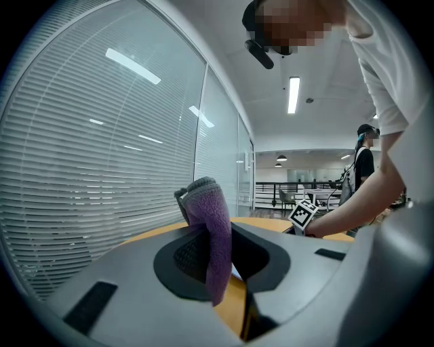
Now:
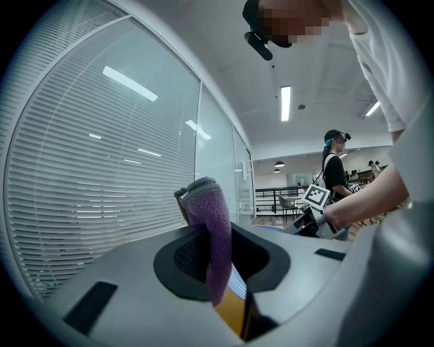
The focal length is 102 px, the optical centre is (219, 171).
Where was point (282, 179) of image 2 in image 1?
[283, 174]
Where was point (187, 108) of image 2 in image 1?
[190, 93]
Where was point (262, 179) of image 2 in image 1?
[263, 172]
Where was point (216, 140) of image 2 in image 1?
[219, 129]
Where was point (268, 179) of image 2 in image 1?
[269, 173]
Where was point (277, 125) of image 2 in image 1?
[283, 117]
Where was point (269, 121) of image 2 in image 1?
[275, 113]
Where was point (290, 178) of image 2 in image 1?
[291, 174]
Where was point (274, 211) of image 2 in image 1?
[274, 205]
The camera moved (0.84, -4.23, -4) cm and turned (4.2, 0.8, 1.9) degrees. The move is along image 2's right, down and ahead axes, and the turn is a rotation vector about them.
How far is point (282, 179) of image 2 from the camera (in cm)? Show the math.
In image 1: (283, 174)
Lens distortion: too large to triangulate
Depth by eye ≈ 479.6 cm
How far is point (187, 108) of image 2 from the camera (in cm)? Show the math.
In image 1: (190, 93)
Lens distortion: too large to triangulate
Depth by eye ≈ 84.2 cm
